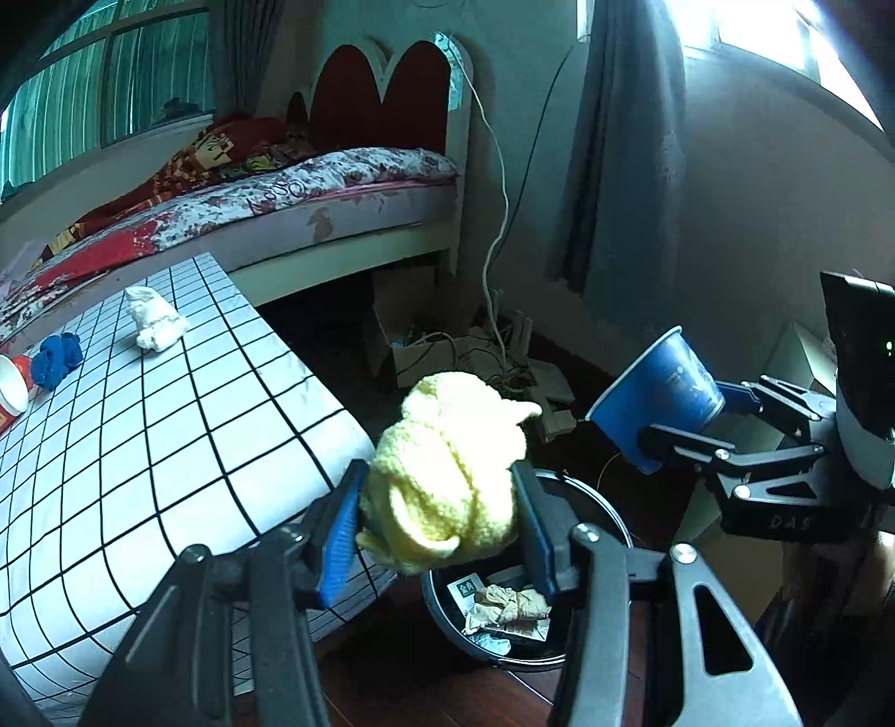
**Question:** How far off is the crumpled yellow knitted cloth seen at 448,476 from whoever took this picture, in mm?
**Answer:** 94 mm or so.

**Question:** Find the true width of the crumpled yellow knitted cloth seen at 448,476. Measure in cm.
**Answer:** Close to 4.5 cm.

